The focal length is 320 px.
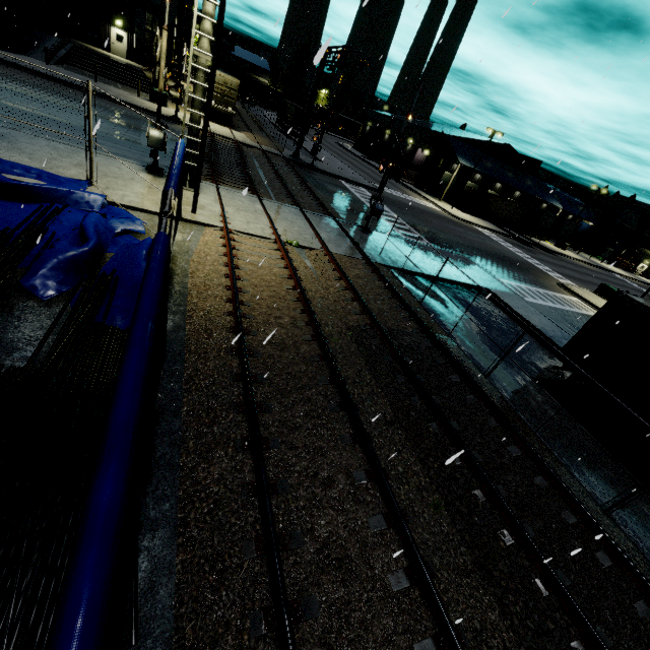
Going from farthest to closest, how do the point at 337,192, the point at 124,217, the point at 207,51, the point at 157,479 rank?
the point at 337,192 > the point at 207,51 > the point at 124,217 > the point at 157,479

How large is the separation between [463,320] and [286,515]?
12.2m

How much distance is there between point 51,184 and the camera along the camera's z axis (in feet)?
33.7

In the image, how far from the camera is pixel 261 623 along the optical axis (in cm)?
367

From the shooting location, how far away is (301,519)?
4.77 m

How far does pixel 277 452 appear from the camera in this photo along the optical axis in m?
5.50

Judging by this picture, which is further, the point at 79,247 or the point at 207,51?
the point at 207,51

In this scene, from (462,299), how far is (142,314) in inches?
663

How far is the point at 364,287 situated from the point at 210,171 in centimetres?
1202

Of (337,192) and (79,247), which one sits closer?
(79,247)

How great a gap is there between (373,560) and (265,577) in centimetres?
158

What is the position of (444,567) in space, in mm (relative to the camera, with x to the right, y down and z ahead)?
(1819, 3692, 4953)

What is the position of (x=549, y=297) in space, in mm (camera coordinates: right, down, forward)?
(16429, -2040, 23734)

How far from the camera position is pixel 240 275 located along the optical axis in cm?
987

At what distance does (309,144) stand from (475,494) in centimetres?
5010

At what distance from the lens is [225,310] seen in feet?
26.7

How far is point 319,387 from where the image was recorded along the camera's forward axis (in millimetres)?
7137

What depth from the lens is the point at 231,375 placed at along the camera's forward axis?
6492mm

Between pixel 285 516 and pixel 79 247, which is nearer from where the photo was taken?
pixel 285 516

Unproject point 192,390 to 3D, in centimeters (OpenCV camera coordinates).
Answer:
(-245, 121, 602)

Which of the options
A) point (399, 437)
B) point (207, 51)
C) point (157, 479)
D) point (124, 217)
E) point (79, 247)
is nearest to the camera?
point (157, 479)

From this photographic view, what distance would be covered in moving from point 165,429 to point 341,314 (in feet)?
20.6

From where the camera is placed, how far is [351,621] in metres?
4.02
